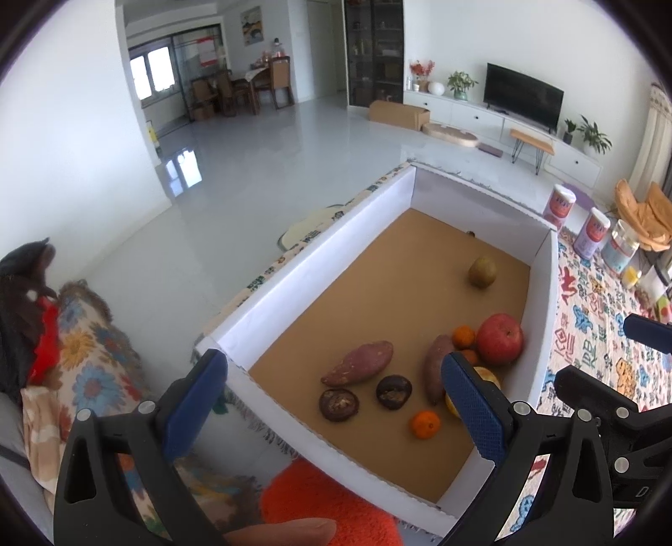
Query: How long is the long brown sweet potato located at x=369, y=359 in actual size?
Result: 0.089 m
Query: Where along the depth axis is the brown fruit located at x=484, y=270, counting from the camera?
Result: 0.349 m
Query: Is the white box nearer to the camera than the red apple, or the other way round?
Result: The red apple
